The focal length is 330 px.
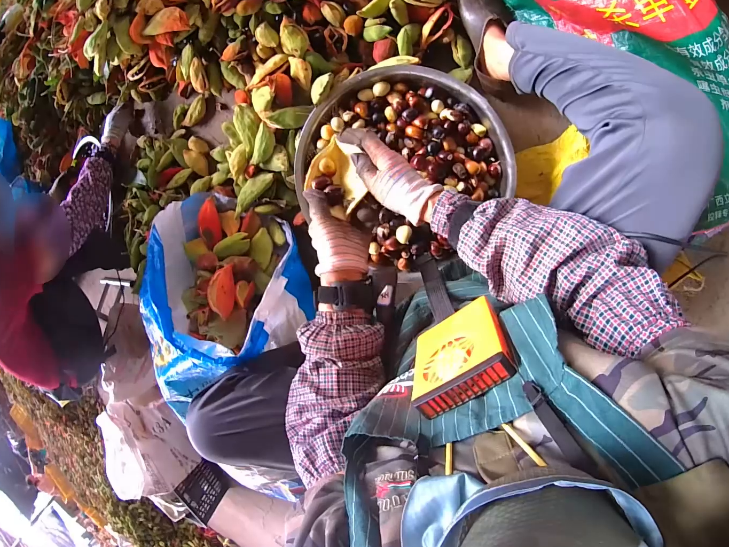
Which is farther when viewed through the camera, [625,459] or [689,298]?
[689,298]

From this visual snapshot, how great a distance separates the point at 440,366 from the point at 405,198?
19.7 cm

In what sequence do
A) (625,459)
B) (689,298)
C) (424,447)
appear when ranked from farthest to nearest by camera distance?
(689,298) > (424,447) > (625,459)

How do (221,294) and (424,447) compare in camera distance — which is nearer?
(424,447)

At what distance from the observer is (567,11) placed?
0.982ft

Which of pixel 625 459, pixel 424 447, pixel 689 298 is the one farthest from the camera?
pixel 689 298

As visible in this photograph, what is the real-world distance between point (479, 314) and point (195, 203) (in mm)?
582

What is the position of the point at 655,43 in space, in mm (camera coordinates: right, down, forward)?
(407, -343, 238)

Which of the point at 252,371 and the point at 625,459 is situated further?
the point at 252,371

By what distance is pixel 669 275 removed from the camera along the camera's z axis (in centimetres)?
33.6

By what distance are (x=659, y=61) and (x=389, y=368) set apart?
616mm

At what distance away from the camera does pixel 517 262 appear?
28.9 centimetres

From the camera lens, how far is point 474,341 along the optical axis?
258 millimetres

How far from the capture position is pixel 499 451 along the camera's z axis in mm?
182

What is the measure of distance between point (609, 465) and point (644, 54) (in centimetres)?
54.7

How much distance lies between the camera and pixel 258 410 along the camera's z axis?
14.92 inches

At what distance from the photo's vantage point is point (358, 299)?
1.293 ft

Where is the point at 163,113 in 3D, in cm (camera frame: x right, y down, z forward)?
(-51.2, -38.9, 63.3)

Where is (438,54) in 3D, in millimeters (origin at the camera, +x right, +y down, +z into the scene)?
(118, -388, 475)

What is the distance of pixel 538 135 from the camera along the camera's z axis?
0.492 metres

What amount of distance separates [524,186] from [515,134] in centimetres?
9.8

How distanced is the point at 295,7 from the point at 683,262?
2.580 feet

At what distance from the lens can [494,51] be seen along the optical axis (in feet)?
1.300
